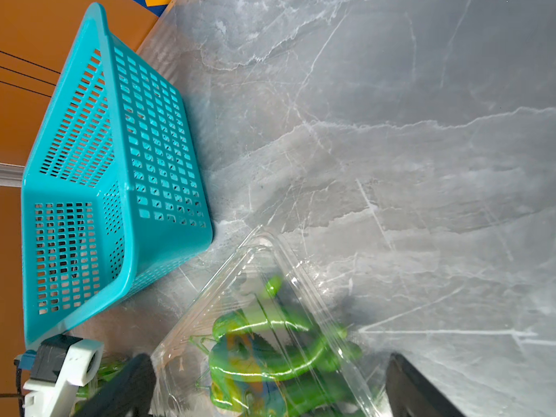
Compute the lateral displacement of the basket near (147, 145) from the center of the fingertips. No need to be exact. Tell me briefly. 112 mm to the left.
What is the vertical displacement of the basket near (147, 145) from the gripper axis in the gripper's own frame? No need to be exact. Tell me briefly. 29 mm up.
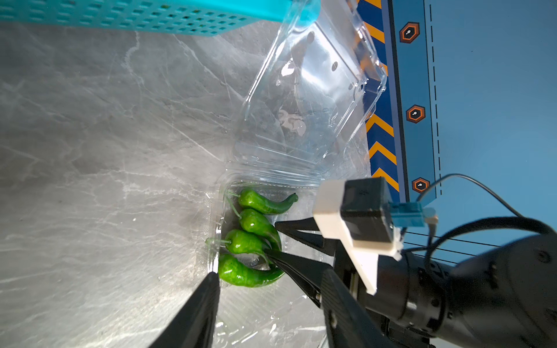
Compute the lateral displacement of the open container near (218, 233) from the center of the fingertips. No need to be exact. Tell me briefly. 57 mm to the left.
